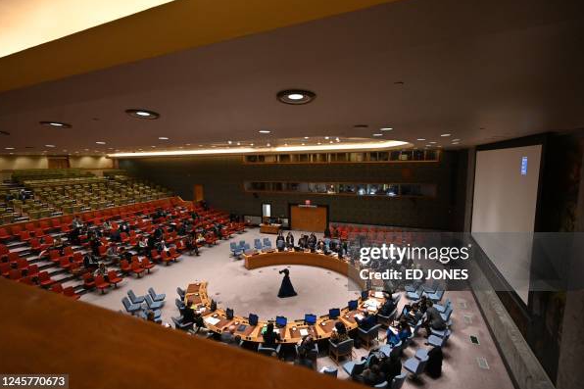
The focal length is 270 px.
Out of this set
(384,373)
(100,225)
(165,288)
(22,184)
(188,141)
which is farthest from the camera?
(22,184)

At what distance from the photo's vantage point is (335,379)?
0.75 m

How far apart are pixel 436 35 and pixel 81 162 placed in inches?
1207

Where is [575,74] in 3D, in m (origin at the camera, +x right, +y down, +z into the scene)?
(2.30, -0.97, 2.14)

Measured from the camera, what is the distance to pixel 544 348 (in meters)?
5.17

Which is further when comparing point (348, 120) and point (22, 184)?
point (22, 184)

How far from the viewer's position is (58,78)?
180 centimetres

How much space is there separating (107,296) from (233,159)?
13.1m

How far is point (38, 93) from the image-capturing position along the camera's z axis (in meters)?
2.20

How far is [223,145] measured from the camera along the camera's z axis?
1403 centimetres

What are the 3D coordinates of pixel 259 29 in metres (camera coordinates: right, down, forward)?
(-0.14, -0.73, 1.18)

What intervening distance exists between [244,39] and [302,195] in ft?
60.2

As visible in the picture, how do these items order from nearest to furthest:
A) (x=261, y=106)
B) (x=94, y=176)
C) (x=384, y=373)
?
(x=261, y=106), (x=384, y=373), (x=94, y=176)

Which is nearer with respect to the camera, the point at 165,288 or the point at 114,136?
the point at 114,136

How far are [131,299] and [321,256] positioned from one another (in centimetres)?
814

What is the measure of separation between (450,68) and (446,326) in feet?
27.6

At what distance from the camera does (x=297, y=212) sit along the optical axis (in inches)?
783

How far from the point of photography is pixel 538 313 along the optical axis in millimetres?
5450

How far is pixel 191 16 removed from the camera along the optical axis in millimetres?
1339

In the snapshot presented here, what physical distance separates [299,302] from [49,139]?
30.3 ft

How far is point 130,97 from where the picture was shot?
2.72 meters

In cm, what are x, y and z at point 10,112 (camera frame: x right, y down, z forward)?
(-316, -92, 302)

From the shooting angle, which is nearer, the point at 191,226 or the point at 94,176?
the point at 191,226
